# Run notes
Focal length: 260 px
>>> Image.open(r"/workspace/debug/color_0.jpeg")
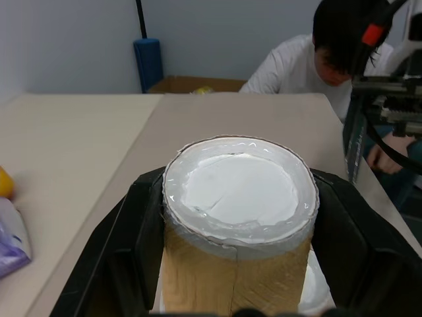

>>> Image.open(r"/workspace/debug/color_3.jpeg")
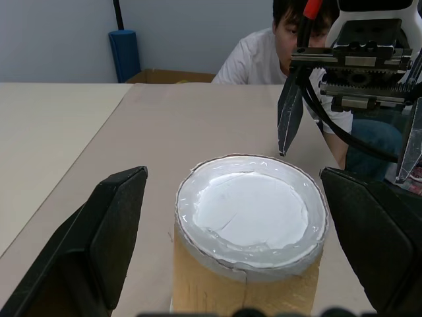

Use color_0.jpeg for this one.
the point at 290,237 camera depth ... 6.9 centimetres
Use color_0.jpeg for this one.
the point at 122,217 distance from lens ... 6.6 centimetres
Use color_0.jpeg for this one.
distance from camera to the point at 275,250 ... 6.9 centimetres
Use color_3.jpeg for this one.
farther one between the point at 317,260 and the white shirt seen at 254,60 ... the white shirt seen at 254,60
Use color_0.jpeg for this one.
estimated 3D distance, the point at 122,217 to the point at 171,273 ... 3.2 centimetres
